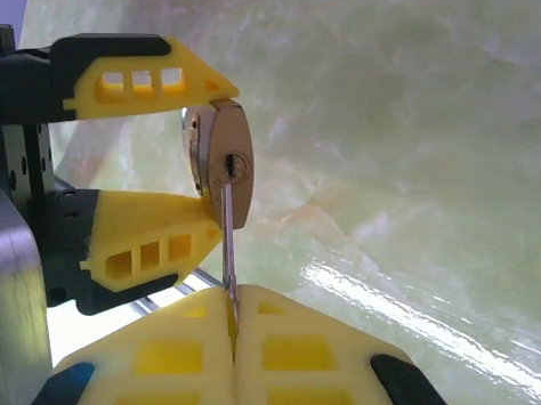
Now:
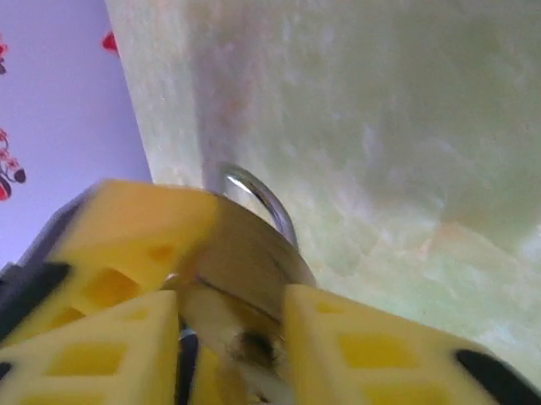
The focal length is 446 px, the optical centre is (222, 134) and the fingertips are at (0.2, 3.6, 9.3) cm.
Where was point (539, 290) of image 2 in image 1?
[353, 262]
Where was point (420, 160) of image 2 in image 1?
[311, 155]
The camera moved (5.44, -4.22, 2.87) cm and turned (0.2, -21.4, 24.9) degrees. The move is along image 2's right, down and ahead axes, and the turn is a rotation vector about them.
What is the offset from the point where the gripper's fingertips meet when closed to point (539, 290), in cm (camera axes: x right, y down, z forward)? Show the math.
Match in image 1: (353, 262)
Lens distortion: small
With the camera's turn undone = (353, 262) rotated by (-0.2, 21.4, -24.9) degrees = (620, 169)
Shift in y = 169 - 290 = -121 px
Pixels from centre = 169 - 134 = 35 px
Depth = (focal length * move down - pixels from centre * move ahead) / shift = (446 * (-4.22) - 35 * 2.87) / (-121) = (-1882.12 - 100.45) / (-121) = -1982.57 / (-121) = 16.4 cm
Right of the camera: about 11.8 cm
Down from the camera: about 5.8 cm
From the fingertips = (right, down, depth) - fingertips = (11.8, 5.8, 16.4) - (0.2, 3.6, 9.3) = (11.6, 2.2, 7.1) cm
Between the fingers? no
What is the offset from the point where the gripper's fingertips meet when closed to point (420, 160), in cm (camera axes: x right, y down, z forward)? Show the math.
Match in image 1: (311, 155)
Lens distortion: small
With the camera's turn undone = (311, 155) rotated by (-0.2, 21.4, -24.9) degrees = (503, 74)
Shift in y = 74 - 160 = -86 px
Pixels from centre = 74 - 134 = -60 px
Depth = (focal length * move down - pixels from centre * move ahead) / shift = (446 * (-4.22) - (-60) * 2.87) / (-86) = (-1882.12 - (-172.2)) / (-86) = -1709.92 / (-86) = 19.9 cm
Right of the camera = (x - centre x) * depth / focal length = (420 - 222) * 19.9 / 446 = 8.8 cm
Down from the camera = (y - centre y) * depth / focal length = (160 - 134) * 19.9 / 446 = 1.2 cm
From the fingertips = (right, down, depth) - fingertips = (8.8, 1.2, 19.9) - (0.2, 3.6, 9.3) = (8.6, -2.4, 10.6) cm
Between the fingers? no
